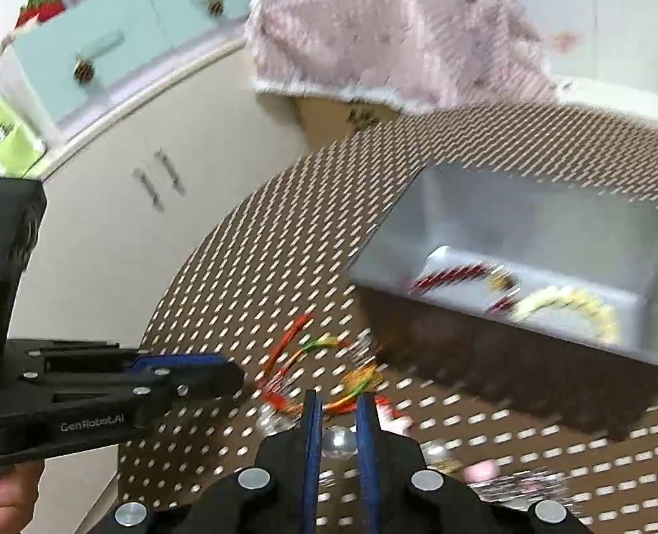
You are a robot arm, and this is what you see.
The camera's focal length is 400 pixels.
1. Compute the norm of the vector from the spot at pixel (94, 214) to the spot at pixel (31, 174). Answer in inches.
Close to 7.6 in.
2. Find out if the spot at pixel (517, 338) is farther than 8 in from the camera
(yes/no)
no
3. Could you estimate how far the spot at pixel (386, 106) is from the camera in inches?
That's 38.5 in.
